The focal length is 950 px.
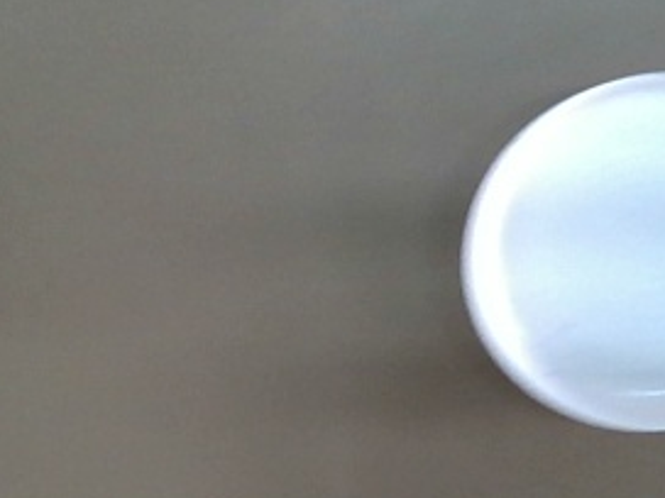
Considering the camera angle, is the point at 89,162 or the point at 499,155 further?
the point at 89,162

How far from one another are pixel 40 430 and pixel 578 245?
0.349m

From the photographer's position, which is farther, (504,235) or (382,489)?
(382,489)

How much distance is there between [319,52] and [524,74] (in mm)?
109

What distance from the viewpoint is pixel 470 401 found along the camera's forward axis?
0.535 meters

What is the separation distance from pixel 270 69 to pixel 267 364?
16.9cm

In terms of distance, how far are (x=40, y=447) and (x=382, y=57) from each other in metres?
0.326

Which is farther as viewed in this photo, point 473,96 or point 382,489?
point 382,489

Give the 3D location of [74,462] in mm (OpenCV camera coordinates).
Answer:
(-165, 137, 593)

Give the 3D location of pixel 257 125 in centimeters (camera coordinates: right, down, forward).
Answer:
(-4.1, -6.8, 52.7)

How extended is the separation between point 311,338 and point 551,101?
186 mm

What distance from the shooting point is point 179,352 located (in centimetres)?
56.4

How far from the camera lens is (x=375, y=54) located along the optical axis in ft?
1.664

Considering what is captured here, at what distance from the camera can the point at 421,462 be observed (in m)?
0.548

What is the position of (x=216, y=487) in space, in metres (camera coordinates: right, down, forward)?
(-0.072, 0.148, 0.577)

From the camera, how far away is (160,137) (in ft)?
1.770

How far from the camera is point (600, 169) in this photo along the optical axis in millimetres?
493

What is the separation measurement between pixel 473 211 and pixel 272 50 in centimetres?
13.9

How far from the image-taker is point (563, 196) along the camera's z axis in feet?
1.638

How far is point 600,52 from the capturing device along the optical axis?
48.6 cm

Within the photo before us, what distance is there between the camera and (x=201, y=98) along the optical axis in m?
0.530
